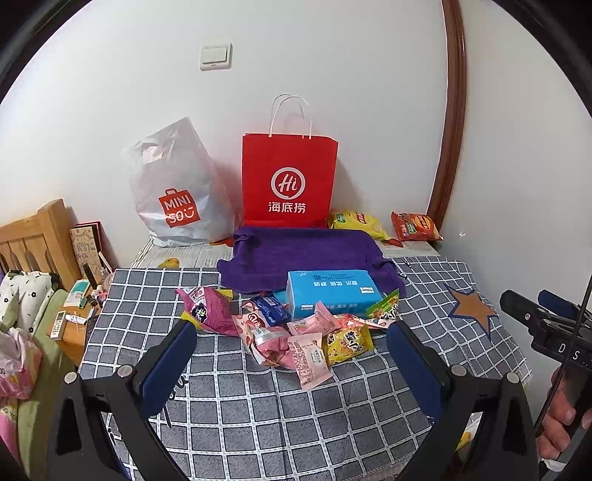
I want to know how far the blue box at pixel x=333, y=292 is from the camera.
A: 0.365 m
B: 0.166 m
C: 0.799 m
A
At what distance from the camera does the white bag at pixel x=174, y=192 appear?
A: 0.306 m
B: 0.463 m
B
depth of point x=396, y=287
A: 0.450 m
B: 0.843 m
A
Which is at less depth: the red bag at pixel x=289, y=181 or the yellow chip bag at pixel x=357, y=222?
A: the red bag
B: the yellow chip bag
A
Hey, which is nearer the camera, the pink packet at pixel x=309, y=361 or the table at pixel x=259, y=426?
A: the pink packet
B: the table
B
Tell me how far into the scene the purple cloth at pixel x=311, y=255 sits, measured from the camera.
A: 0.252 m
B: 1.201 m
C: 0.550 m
C
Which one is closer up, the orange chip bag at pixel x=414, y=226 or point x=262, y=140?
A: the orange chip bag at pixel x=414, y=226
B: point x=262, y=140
B
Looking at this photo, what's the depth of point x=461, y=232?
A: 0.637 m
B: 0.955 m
A
